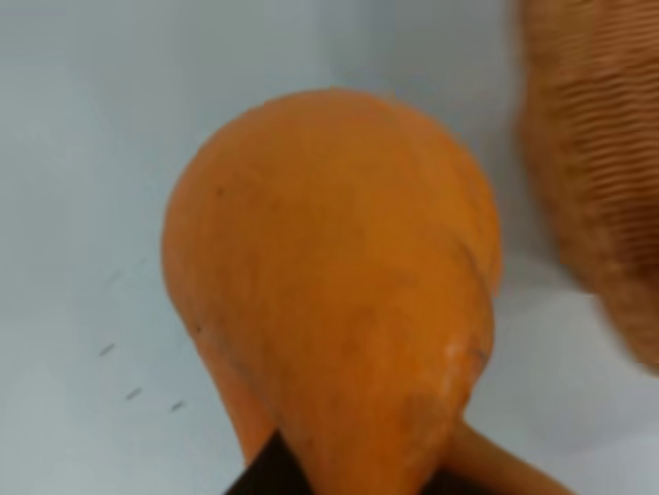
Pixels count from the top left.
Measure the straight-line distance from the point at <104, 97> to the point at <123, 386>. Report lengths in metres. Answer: 0.152 m.
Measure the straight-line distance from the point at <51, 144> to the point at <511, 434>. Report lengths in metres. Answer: 0.283 m.
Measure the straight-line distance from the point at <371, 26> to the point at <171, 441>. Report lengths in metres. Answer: 0.246 m.
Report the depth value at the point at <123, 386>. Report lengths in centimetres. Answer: 31.6 cm.
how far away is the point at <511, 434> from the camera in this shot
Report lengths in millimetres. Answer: 327 mm.
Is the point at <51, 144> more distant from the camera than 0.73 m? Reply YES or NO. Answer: NO.
